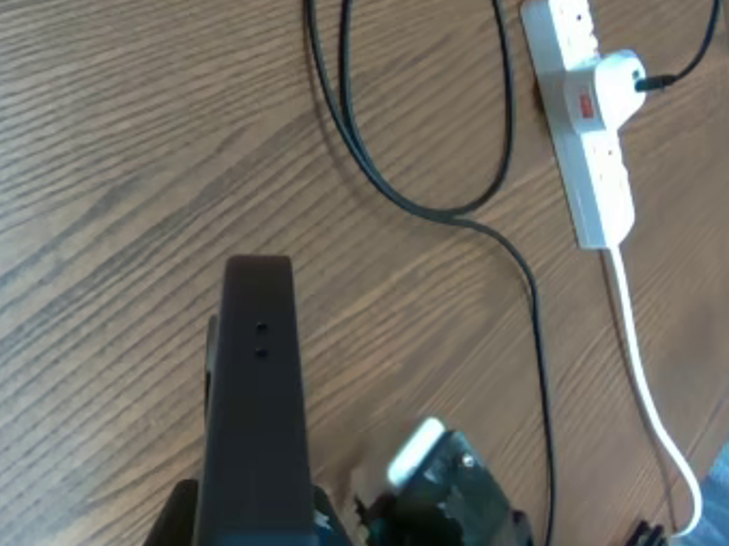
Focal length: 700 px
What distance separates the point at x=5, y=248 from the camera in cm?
About 26.7 centimetres from the camera.
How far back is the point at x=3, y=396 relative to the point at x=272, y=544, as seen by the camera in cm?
About 19.5 centimetres further away.
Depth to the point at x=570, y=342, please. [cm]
Somewhere near 60.3 centimetres.
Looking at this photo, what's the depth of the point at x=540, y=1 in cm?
Roughly 53.1 centimetres.
